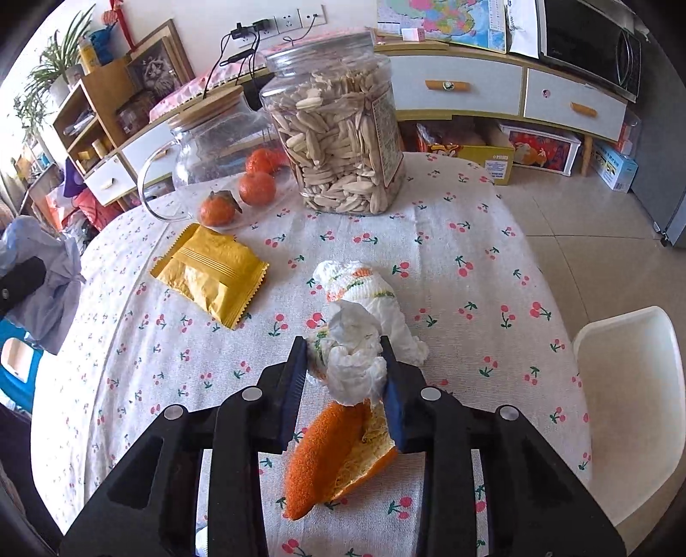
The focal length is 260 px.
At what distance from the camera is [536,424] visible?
0.352ft

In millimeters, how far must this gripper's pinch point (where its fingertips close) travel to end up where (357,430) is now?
43

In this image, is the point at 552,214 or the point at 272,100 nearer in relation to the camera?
the point at 272,100

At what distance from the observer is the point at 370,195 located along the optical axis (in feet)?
0.687

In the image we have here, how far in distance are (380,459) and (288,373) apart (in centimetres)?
6.6

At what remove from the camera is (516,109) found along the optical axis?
53.1cm

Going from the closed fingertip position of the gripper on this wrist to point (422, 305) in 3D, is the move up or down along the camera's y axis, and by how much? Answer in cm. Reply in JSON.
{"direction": "up", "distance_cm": 2.0}

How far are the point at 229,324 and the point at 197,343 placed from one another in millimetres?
35

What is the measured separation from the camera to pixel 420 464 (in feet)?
0.363

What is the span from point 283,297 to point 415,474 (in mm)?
148

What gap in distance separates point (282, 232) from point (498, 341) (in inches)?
7.66

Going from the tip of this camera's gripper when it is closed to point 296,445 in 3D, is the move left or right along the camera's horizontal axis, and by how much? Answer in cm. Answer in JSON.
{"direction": "left", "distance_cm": 2.8}

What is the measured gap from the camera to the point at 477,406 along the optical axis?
12.3 centimetres

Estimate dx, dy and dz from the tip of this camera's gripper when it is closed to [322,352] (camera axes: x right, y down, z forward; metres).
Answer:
(-0.010, -0.006, -0.021)

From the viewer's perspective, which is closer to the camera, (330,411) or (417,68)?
(330,411)

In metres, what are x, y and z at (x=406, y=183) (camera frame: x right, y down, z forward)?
(0.061, -0.093, 0.240)

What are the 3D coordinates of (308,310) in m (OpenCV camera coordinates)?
(-0.025, 0.022, 0.183)

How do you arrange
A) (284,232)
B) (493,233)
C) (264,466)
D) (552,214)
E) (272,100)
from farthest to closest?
1. (552,214)
2. (284,232)
3. (493,233)
4. (272,100)
5. (264,466)

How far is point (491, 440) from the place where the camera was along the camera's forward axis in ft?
0.191

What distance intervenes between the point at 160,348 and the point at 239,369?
0.092 metres

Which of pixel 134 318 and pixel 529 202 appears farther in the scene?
pixel 529 202

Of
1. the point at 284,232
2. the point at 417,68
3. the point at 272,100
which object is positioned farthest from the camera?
the point at 417,68

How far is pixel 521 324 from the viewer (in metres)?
0.147

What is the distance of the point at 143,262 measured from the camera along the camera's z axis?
0.260 metres

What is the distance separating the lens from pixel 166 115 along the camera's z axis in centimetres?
61.1

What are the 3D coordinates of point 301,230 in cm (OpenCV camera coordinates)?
(-3.7, -4.4, 23.0)

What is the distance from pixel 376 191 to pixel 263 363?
0.156 metres
